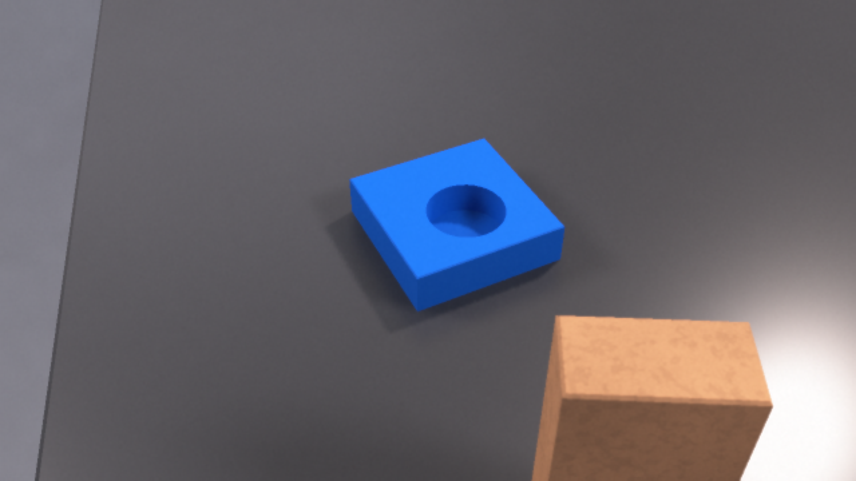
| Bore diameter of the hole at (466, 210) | 3.1 centimeters |
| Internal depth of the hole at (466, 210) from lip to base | 1.3 centimeters |
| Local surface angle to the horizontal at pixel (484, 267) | 90° |
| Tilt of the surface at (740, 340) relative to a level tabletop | 0° |
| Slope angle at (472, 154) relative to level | 0° |
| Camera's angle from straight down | 47° |
